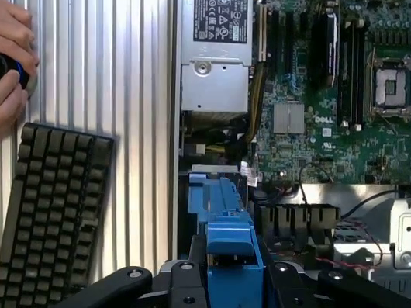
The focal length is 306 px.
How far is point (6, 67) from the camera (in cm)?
38.4
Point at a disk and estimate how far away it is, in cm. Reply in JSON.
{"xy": [228, 226], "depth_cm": 13.3}
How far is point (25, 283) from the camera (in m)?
0.41
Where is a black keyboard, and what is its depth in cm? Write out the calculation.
Location: (50, 219)
Opposite edges: (4, 226), (94, 244)
Span in pixels = √((94 - 4)² + (244 - 226)²) = 92 px
Physical span ≈ 12.0 cm
Depth = focal length × physical span / span in pixels = 306 × 12.0 / 92 = 39.9 cm
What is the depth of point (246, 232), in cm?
13.0
